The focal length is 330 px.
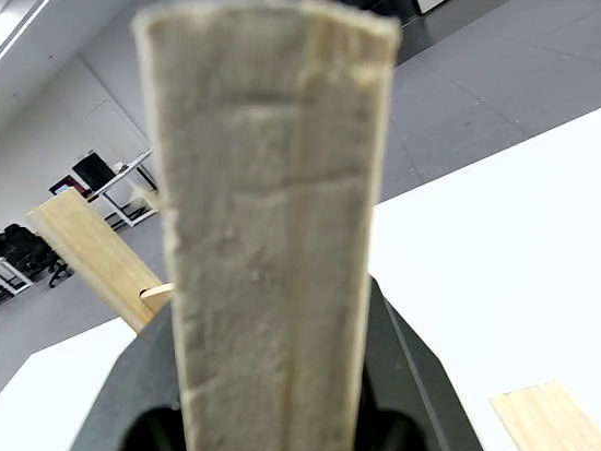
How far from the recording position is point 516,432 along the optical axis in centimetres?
18.0

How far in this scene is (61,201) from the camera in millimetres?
229

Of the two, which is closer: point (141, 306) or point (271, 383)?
point (271, 383)

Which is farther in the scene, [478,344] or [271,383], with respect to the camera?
[478,344]

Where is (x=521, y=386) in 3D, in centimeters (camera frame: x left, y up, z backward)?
(-13.0, -9.5, -19.8)

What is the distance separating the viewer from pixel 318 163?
4.7 centimetres

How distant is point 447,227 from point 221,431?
327 millimetres

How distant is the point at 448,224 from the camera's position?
341 millimetres

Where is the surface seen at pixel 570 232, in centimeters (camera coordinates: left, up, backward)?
(-20.7, -0.5, -26.5)

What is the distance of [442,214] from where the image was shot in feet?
1.17

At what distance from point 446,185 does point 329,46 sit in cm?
38.6

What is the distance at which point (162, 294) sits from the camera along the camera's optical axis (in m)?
0.24

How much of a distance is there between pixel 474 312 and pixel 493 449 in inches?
3.71

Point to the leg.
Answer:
(274, 230)

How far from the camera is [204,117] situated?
0.142 ft

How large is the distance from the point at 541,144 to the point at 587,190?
0.310 feet

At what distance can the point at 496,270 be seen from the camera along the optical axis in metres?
0.27
